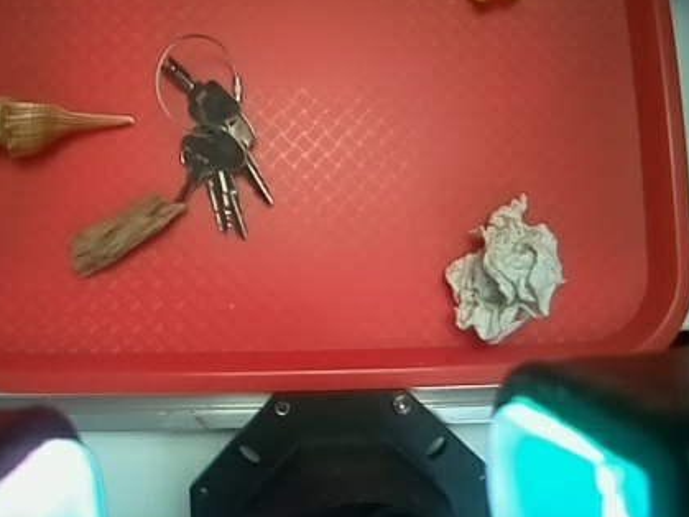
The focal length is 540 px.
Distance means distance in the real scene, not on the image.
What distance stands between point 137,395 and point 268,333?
7.6 cm

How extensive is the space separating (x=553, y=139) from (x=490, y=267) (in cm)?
8.4

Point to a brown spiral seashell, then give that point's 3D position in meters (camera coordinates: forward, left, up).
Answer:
[33,125], at (0.260, 0.158, 0.068)

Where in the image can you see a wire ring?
(211,137)

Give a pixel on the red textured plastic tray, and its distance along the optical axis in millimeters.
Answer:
[344, 325], 287 millimeters

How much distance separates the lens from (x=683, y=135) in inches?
11.76

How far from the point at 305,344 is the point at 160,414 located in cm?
8.3

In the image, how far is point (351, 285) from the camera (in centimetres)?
28.8

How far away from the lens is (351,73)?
0.960 ft

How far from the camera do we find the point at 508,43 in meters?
0.303

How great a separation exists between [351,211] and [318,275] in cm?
3.8

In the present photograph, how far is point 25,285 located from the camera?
270 millimetres

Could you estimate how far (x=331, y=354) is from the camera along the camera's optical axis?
0.925 ft

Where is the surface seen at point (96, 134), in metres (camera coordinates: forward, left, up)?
(0.277, 0.132, 0.066)

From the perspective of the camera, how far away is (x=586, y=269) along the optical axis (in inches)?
11.91

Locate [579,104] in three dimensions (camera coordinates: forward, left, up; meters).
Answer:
(0.306, -0.131, 0.085)

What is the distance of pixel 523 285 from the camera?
0.284 m
